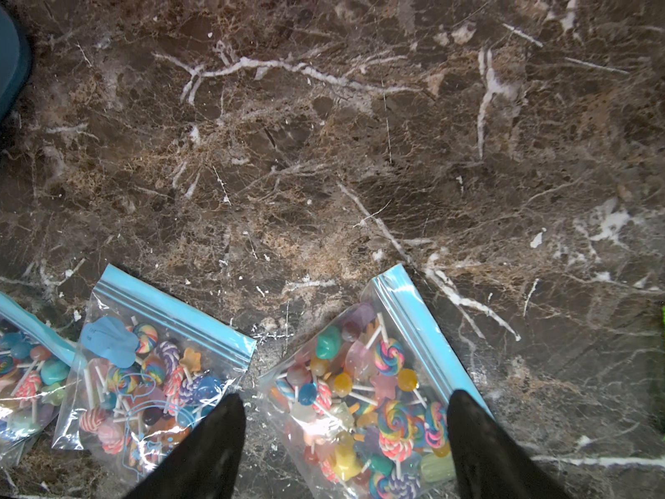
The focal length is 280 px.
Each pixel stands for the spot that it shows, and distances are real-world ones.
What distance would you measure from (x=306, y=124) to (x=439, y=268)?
14.6cm

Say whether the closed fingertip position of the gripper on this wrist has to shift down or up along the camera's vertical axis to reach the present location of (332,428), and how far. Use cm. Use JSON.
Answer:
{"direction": "down", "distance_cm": 7.7}

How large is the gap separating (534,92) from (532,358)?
17.5cm

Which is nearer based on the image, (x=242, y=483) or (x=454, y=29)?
(x=454, y=29)

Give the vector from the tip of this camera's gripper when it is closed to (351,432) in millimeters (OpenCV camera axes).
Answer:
(10, 79, 116)

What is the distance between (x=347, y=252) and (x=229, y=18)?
0.200 m

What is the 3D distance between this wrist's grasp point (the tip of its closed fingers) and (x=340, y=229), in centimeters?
14.1

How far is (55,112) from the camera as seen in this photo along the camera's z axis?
0.269 meters

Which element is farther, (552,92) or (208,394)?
(208,394)

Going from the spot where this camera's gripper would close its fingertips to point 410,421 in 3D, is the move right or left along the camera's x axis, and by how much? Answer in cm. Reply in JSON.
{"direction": "right", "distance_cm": 5.3}

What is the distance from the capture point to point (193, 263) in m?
0.251

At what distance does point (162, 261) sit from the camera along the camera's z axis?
25.7cm

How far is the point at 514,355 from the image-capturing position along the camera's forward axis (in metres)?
0.200

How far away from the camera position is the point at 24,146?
0.919 feet

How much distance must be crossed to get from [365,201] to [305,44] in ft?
0.402

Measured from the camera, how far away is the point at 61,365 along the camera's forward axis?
0.925 feet

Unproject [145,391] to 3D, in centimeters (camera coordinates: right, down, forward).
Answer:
(-16.3, 11.6, 25.3)

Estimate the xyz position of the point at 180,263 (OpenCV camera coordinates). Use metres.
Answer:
(-0.134, 0.011, 0.254)

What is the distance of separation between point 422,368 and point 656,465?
0.554ft

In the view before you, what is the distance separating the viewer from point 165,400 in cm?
25.1

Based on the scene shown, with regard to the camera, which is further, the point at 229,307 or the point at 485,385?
the point at 229,307

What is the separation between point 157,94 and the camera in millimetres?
246

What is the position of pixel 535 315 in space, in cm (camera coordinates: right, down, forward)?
(14.7, 4.4, 19.5)

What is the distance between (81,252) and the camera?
10.87 inches

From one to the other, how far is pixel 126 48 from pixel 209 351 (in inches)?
10.07
